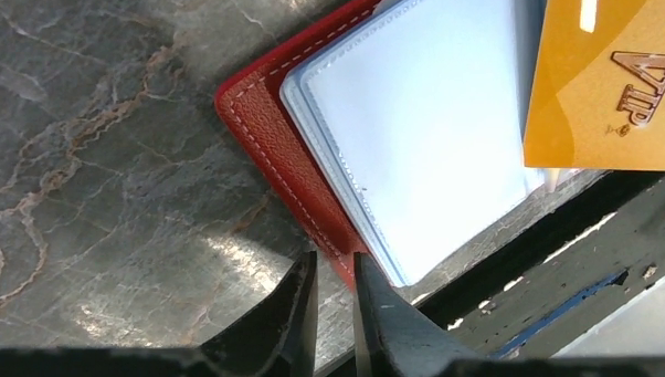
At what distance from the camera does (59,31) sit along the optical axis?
89mm

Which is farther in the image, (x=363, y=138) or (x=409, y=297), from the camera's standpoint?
(x=409, y=297)

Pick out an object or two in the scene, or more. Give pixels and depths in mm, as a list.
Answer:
- gold VIP card (629, 60): 117 mm

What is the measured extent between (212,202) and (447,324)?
0.144 meters

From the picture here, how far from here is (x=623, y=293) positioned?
286 millimetres

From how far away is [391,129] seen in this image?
0.121 metres

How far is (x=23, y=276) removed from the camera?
0.114 m

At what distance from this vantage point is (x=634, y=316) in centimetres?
33.4

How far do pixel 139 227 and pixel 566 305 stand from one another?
239 millimetres

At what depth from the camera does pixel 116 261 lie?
123 mm

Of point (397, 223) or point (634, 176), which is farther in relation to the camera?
point (634, 176)

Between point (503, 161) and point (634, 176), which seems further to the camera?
point (634, 176)

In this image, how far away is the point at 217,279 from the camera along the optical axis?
5.59 inches

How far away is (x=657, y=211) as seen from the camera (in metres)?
0.247

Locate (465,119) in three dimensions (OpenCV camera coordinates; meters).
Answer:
(0.036, -0.019, 0.130)

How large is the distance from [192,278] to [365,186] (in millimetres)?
56

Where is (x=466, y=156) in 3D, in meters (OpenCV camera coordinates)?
(0.039, -0.009, 0.138)

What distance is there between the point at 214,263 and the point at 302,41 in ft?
0.224
